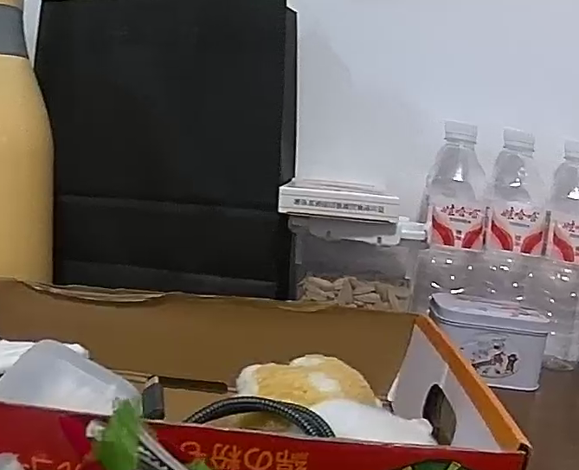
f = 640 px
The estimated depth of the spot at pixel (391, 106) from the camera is 25.9 inches.
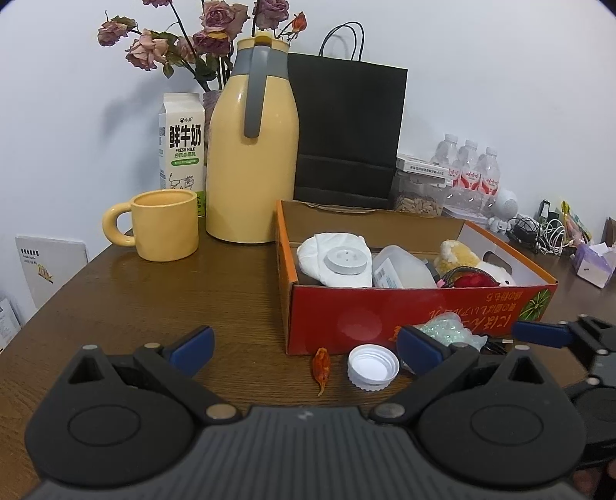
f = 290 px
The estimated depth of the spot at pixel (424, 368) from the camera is 4.2 inches.
